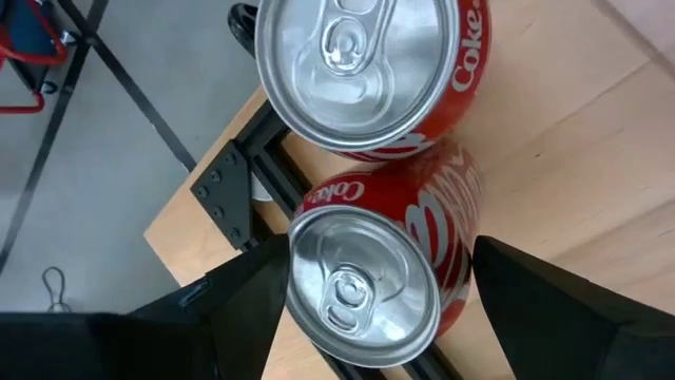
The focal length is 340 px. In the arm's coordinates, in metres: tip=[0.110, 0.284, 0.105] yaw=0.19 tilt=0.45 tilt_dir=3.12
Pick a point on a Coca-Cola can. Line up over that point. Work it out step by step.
Coca-Cola can: at (383, 231)
Where the gripper would land: (372, 252)
Error right in the picture ≈ 0.006 m
Error up in the picture ≈ 0.010 m
Picture right, in the arm's axes = (cos(yaw), sin(yaw)) = (cos(0.19), sin(0.19)) = (0.982, 0.189)
Picture up, in the arm's axes = (-sin(yaw), cos(yaw)) = (-0.189, 0.982)
Move = error right · picture right + error up · picture up = 0.006 · (0.982, 0.189) + 0.010 · (-0.189, 0.982) = (0.004, 0.011) m
Target = tip + move = (0.110, 0.284) + (0.004, 0.011) = (0.114, 0.295) m
Distance to move = √(0.004² + 0.011²) = 0.012 m
Lined up before moving (within 0.02 m)? 0.012 < 0.02, so yes
